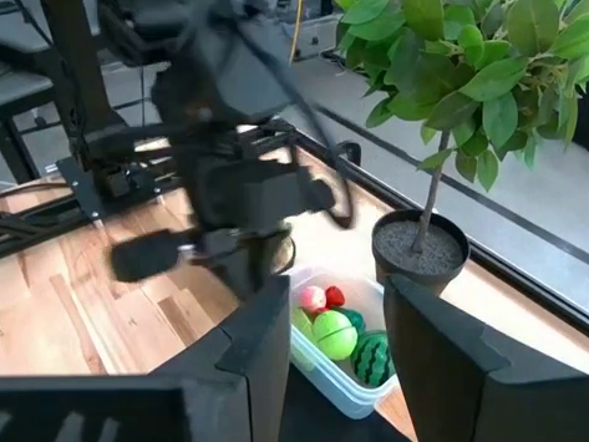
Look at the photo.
Operator: Work out how far the spot at [578, 260] is from the camera's viewpoint. Report lengths in feet. A rough figure will do.
Robot: 6
Operator: Work out how far the spot at [532, 177] is from the camera's viewpoint. Report lengths in feet. A rough figure will do.
Robot: 8
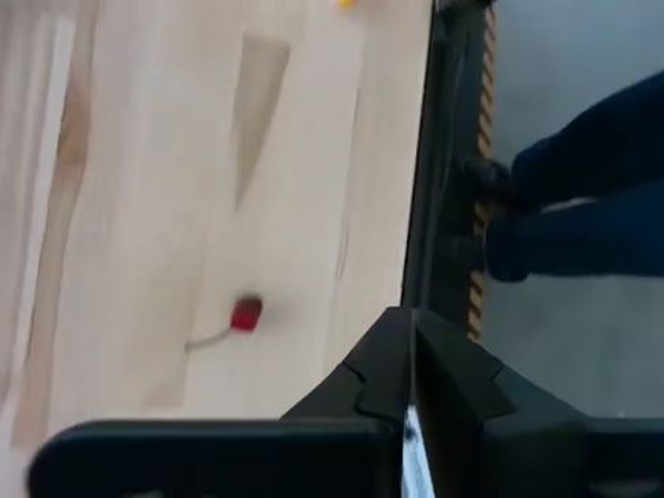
Operator: Work out how far the spot at [275, 270] is from the camera's viewpoint. Report lengths in feet. A rough figure will do.
Robot: 1
Operator: Work out how far the spot at [101, 103] is from the camera's viewpoint. Report lengths in feet. A rough figure will do.
Robot: 1
